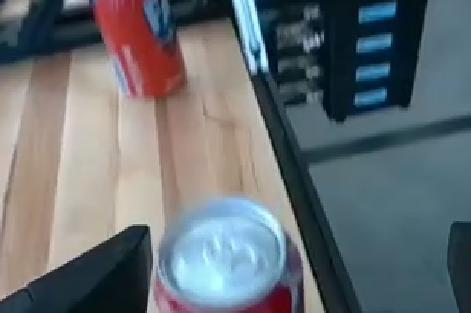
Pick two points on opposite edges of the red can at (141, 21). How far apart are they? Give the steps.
Physical span ≈ 6.2 cm
Endpoints: (101, 32), (171, 14)
Span in the image = √((171 - 101)² + (32 - 14)²) = 72 px
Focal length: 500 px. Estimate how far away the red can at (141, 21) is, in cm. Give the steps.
Distance = focal length × physical span / span in the image = 500 × 6.2 / 72 = 43.1 cm
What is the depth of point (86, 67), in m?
0.538
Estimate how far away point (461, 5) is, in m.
2.110
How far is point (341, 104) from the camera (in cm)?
67.6
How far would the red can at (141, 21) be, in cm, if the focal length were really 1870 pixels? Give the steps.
Distance = focal length × physical span / span in the image = 1870 × 6.2 / 72 = 161.0 cm
